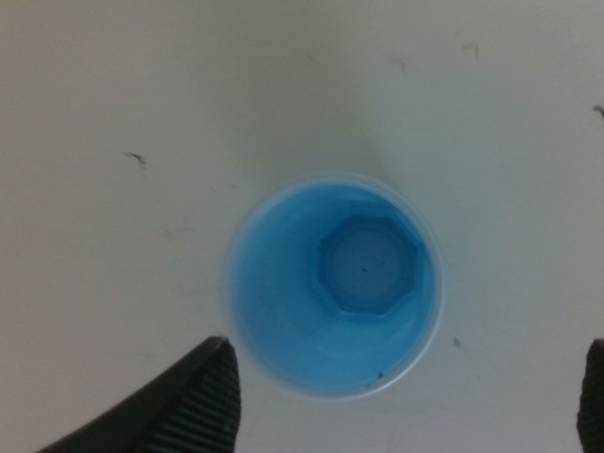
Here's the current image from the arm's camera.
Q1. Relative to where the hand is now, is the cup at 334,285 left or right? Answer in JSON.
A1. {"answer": "left"}

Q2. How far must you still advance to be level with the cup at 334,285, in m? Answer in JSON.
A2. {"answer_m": 0.137}

